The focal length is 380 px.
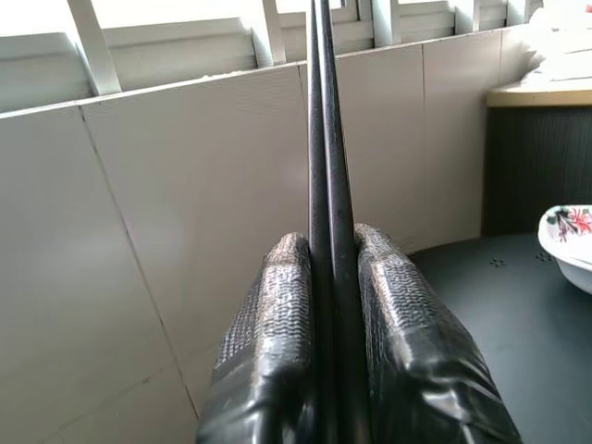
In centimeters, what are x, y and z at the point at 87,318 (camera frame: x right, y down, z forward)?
(-16.2, 7.9, 29.7)

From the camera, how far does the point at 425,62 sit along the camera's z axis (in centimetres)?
47.6

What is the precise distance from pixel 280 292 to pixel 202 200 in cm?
27.5

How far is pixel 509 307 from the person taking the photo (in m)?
0.363

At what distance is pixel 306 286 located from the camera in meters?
0.069

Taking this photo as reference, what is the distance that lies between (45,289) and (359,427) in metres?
0.285

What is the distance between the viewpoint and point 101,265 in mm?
294

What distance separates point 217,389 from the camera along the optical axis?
56 millimetres

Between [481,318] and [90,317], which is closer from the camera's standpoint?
[90,317]

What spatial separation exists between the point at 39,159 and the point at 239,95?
0.160 metres

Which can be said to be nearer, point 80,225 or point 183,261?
point 80,225

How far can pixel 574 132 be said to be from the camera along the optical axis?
508mm

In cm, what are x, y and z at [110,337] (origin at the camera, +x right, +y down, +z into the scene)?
(-15.0, 9.8, 31.1)

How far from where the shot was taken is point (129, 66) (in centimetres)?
34.0

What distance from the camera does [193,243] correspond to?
333mm

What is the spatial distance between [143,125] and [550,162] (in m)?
0.556

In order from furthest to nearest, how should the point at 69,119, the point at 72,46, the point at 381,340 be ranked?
the point at 72,46
the point at 69,119
the point at 381,340

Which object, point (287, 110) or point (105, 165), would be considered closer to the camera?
point (105, 165)

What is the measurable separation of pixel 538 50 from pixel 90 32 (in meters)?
0.669

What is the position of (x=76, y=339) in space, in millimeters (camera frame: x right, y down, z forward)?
(-170, 95, 296)

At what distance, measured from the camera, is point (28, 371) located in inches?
11.10

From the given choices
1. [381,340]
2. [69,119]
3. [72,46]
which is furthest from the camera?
[72,46]

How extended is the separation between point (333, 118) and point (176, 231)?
0.808ft
